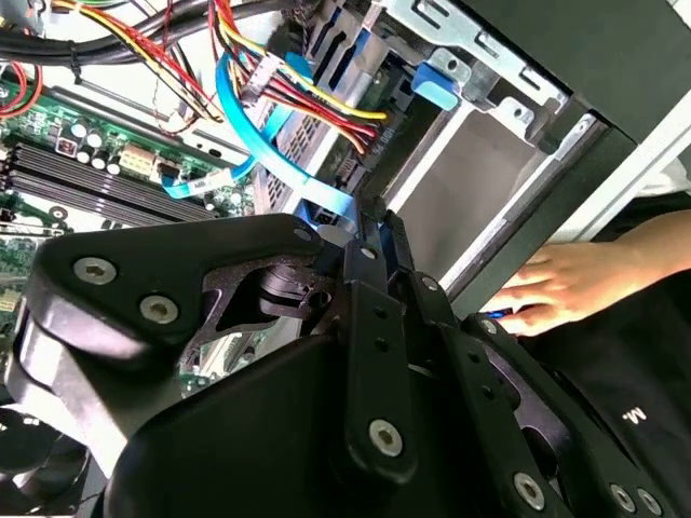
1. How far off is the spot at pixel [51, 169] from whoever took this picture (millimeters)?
Roughly 272 mm
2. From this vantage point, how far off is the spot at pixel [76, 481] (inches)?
Roughly 12.2 in
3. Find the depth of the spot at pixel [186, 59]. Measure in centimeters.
Roughly 25.2 cm
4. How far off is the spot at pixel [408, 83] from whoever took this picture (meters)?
Roughly 0.155 m
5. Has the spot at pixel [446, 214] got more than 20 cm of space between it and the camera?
Yes
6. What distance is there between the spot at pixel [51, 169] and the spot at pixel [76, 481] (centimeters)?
Roughly 22.4 cm
